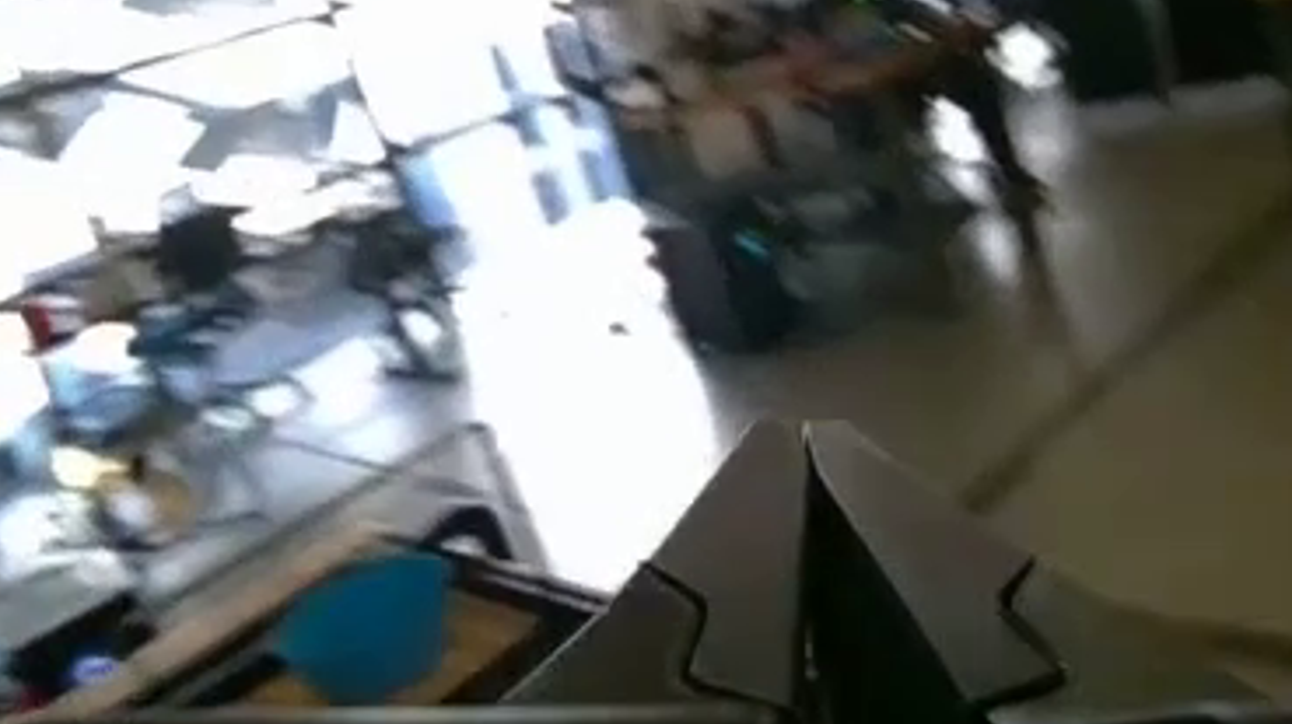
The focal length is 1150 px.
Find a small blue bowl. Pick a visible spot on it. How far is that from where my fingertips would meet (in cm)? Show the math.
Where the fingertips would meet: pixel (826, 483), depth: about 10.9 cm
Small blue bowl: pixel (365, 620), depth: about 73.7 cm
Ahead = object depth - fingertip depth = 73.7 - 10.9 = 62.8 cm
Right of the fingertips: about -23.7 cm
Down from the fingertips: about 19.6 cm
Distance = sqrt(ahead^2 + right^2 + down^2) = sqrt(62.8^2 + (-23.7)^2 + 19.6^2) = 69.9 cm
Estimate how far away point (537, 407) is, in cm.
388.9
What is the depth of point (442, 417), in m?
3.997
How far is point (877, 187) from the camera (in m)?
3.596
